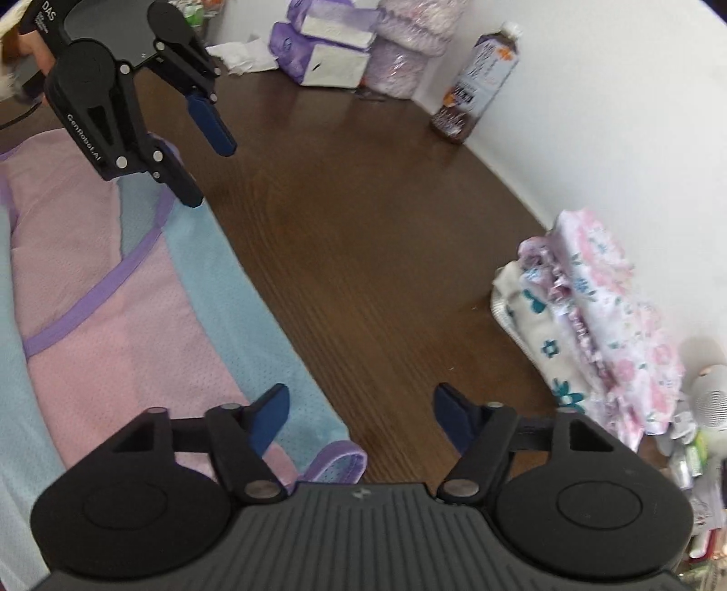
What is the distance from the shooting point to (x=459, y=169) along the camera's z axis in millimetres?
403

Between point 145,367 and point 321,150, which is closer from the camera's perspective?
point 145,367

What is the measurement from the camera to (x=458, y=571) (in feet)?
0.111

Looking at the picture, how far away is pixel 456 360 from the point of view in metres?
0.232

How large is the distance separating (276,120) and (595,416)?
0.411 metres

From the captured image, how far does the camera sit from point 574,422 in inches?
2.84

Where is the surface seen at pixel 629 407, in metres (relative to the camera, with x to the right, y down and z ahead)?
(0.186, 0.070, 0.175)

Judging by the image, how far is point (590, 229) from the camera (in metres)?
0.207

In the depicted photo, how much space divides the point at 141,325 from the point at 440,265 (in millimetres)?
228

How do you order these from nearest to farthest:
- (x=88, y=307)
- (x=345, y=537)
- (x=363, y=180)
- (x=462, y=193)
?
1. (x=345, y=537)
2. (x=88, y=307)
3. (x=363, y=180)
4. (x=462, y=193)

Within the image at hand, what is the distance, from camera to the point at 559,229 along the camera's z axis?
196 millimetres

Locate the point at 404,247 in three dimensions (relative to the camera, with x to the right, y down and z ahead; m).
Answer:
(0.034, -0.050, 0.276)

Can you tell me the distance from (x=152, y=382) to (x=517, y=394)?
244 millimetres

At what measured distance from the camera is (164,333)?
163 mm

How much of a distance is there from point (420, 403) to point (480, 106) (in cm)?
41.7

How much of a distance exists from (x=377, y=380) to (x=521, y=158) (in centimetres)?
40.4

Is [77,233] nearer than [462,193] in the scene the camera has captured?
Yes

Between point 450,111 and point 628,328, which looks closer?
point 628,328

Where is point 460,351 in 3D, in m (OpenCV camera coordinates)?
(0.070, 0.032, 0.237)

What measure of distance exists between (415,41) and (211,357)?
0.498m

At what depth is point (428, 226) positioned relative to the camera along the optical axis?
1.002ft

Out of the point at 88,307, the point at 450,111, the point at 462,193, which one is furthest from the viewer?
the point at 450,111

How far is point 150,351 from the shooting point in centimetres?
15.5
